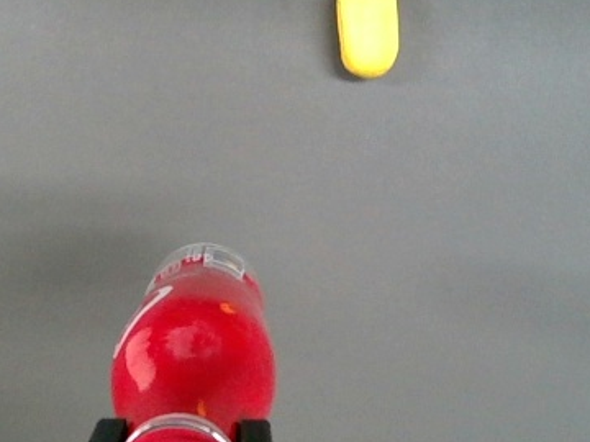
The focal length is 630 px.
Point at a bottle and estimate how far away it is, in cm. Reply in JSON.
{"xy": [194, 365], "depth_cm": 16.5}
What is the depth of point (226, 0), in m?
0.51
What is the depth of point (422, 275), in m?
0.56
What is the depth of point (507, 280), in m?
0.56
